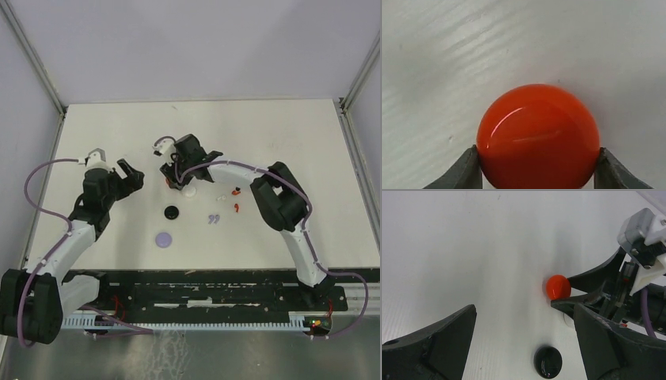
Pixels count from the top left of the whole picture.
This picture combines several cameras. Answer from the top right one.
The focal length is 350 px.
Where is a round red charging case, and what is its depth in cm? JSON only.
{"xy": [539, 143], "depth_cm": 12.8}
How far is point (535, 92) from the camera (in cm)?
13.4
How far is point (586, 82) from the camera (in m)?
0.158
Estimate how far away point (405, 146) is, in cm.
16.4
